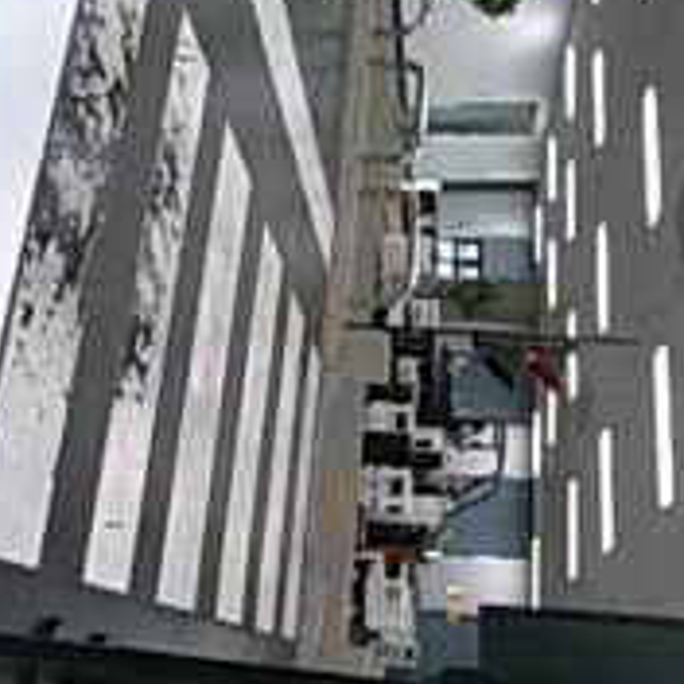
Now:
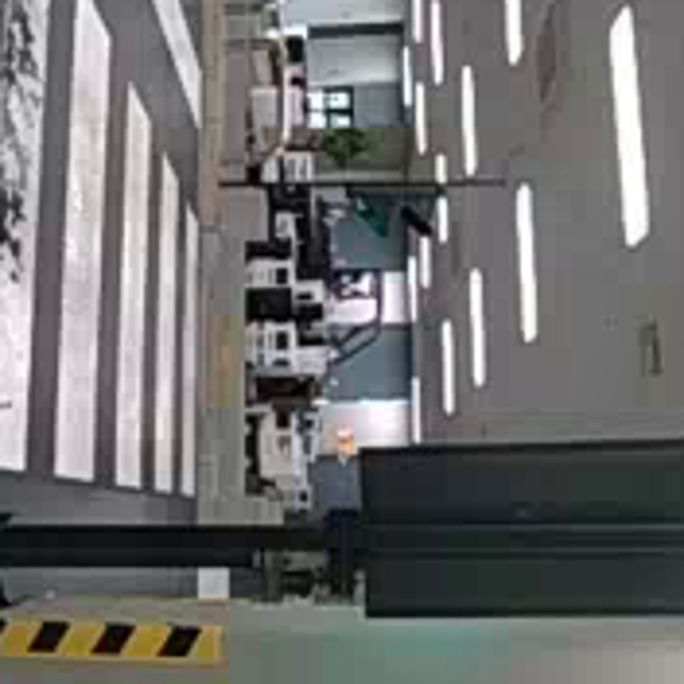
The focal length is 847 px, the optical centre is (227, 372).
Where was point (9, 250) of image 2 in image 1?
[136, 372]
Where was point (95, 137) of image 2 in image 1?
[228, 268]
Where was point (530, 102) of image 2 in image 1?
[668, 262]
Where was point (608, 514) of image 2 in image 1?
out of view
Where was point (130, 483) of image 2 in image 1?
[230, 619]
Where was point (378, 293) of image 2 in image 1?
[500, 446]
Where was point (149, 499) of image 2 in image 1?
[249, 638]
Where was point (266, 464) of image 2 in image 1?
[372, 614]
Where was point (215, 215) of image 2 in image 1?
[338, 355]
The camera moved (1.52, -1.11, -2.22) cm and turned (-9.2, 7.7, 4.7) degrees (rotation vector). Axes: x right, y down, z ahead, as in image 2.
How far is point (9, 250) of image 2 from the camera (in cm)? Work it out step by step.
In image 1: (136, 372)
Lens distortion: small
Corrected for the turn = (136, 372) rotated by (9.2, -7.7, -4.7) degrees = (11, 246)
Shift in y = 246 - 250 = -4 px, too small to triangulate
Estimated depth ≈ 293.6 cm
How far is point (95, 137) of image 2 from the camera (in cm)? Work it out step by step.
In image 1: (228, 268)
Lens distortion: small
Corrected for the turn = (228, 268) rotated by (9.2, -7.7, -4.7) degrees = (97, 129)
Shift in y = 129 - 137 = -8 px, too small to triangulate
Estimated depth ≈ 395.6 cm
